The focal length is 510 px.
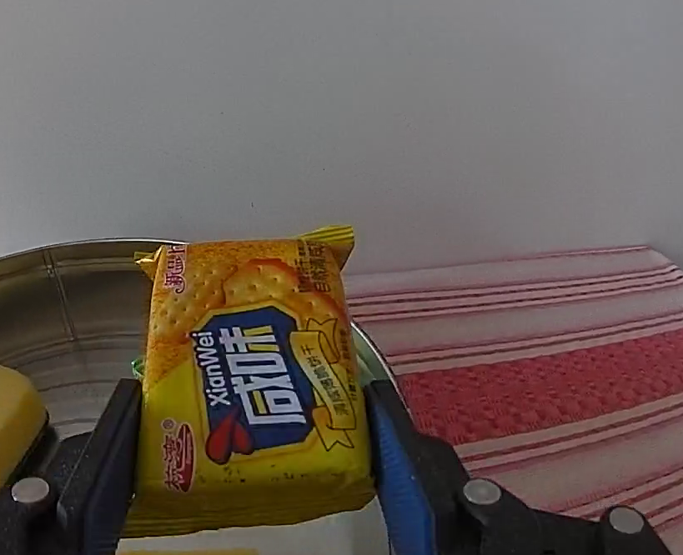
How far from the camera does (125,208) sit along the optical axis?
301mm

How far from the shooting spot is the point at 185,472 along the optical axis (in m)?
0.093

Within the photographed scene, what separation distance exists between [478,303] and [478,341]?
40 mm

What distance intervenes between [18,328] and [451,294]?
27.4cm

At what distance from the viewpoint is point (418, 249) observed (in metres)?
0.361

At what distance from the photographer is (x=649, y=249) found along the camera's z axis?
1.330 ft

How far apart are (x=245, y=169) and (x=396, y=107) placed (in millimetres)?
100

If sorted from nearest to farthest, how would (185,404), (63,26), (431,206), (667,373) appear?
(185,404) < (63,26) < (667,373) < (431,206)

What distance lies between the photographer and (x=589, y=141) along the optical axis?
1.119 feet

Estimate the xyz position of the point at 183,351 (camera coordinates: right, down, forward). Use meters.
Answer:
(-0.035, 0.017, 0.111)

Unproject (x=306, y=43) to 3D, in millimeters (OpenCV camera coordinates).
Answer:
(-16, -132, 270)

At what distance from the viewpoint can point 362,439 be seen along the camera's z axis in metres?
0.104

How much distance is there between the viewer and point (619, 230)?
394 mm

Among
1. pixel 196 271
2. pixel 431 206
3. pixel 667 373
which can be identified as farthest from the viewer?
pixel 431 206

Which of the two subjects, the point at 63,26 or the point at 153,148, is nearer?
the point at 63,26

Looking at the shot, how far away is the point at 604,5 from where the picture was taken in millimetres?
286

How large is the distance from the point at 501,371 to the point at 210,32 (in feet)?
0.819

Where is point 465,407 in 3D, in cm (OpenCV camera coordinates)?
(6.6, 6.7, 25.7)

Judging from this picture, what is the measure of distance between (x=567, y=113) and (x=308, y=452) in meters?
0.318

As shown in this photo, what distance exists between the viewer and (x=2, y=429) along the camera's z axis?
17.8 cm

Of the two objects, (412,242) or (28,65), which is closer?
(28,65)

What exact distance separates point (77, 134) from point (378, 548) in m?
0.274

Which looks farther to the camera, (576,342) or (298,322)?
(576,342)
